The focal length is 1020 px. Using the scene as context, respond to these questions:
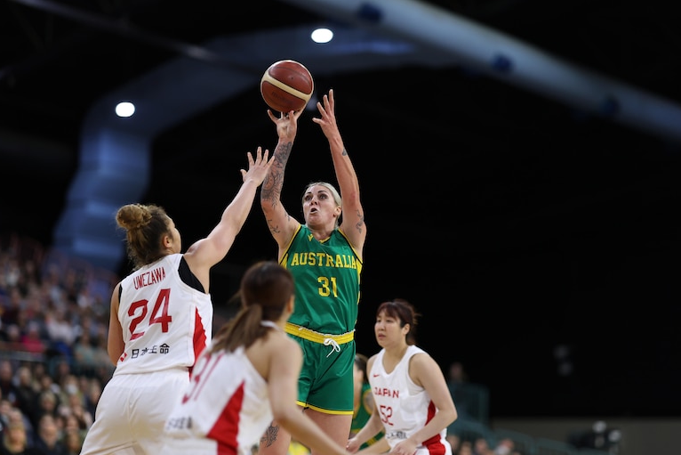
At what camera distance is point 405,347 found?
293 inches

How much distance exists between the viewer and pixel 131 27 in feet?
61.7

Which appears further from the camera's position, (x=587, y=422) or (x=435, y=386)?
(x=587, y=422)

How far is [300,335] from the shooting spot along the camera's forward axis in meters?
6.56

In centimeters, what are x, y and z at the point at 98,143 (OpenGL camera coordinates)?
(-518, 179, -2187)

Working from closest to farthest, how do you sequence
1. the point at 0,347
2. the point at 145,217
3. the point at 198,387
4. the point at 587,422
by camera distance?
the point at 198,387, the point at 145,217, the point at 0,347, the point at 587,422

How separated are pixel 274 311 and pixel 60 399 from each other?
10.6 metres

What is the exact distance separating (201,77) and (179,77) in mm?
480

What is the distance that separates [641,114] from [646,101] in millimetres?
329

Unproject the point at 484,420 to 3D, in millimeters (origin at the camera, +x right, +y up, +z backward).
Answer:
(3446, -4630, -24529)

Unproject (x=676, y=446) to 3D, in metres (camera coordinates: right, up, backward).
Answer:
(8.46, -5.51, -25.76)

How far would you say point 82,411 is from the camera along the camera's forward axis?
13.1 metres

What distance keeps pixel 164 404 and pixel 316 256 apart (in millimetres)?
1731

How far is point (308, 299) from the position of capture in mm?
6610

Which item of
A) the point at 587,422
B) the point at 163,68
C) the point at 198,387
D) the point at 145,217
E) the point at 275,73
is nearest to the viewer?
the point at 198,387

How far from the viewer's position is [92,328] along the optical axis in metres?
18.9

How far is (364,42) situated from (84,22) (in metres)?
4.99

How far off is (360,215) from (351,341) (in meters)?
0.85

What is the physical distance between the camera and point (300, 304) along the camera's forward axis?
6.63 metres

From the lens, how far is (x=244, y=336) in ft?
14.8

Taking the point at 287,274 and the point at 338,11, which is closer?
the point at 287,274

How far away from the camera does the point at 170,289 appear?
553 centimetres

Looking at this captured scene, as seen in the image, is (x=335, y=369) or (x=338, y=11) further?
(x=338, y=11)
